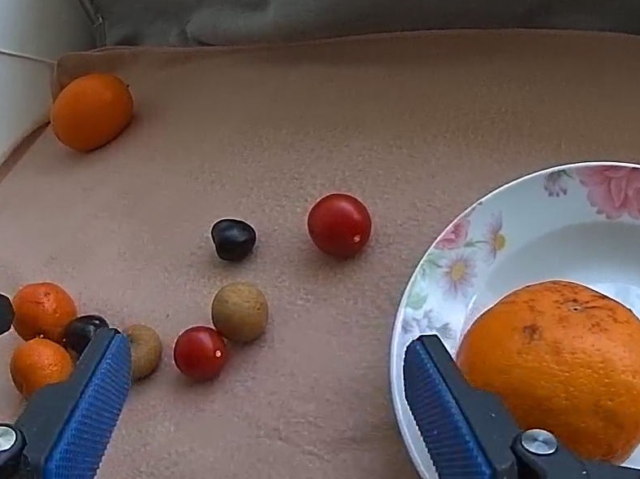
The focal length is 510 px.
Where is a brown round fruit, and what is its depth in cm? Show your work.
Pixel: (239, 313)
Edge pixels: (239, 282), (239, 342)
Size in pixels = 342 - 282 = 60 px
Actual size: about 2.8 cm
Depth = focal length * actual size / size in pixels = 510 * 2.8 / 60 = 23.8 cm
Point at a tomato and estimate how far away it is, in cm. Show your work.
Pixel: (338, 221)
Edge pixels: (316, 202), (363, 248)
Size in pixels = sqrt((363 - 316)^2 + (248 - 202)^2) = 66 px
Actual size: about 3.3 cm
Depth = focal length * actual size / size in pixels = 510 * 3.3 / 66 = 25.5 cm
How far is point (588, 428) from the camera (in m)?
0.10
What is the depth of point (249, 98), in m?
0.39
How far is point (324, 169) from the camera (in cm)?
30.7
